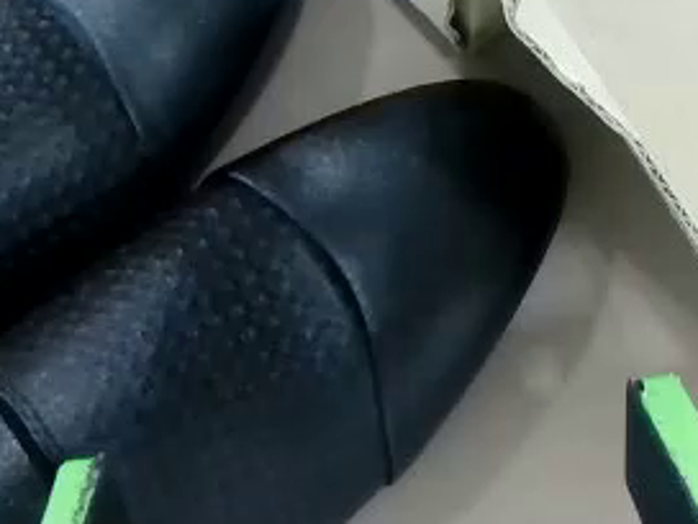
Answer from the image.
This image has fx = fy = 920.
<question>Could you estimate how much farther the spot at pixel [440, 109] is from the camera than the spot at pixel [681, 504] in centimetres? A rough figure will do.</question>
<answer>12 centimeters.</answer>
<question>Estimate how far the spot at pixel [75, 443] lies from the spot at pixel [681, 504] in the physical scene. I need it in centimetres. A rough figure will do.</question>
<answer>Roughly 13 centimeters.</answer>
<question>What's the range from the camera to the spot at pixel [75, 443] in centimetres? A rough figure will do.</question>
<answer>About 19 centimeters.</answer>
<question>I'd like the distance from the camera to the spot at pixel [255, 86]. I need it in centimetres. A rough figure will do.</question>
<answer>It's about 24 centimeters away.</answer>
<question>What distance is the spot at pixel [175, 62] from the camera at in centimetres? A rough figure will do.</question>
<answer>Maybe 22 centimeters.</answer>
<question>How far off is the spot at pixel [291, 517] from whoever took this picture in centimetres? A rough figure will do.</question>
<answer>22 centimeters from the camera.</answer>
